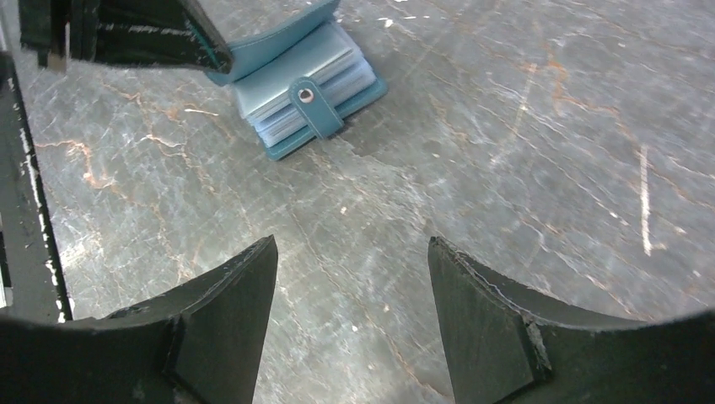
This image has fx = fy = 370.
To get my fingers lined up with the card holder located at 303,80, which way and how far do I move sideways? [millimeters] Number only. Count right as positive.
-32
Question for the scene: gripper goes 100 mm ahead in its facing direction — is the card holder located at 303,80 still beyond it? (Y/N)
Y
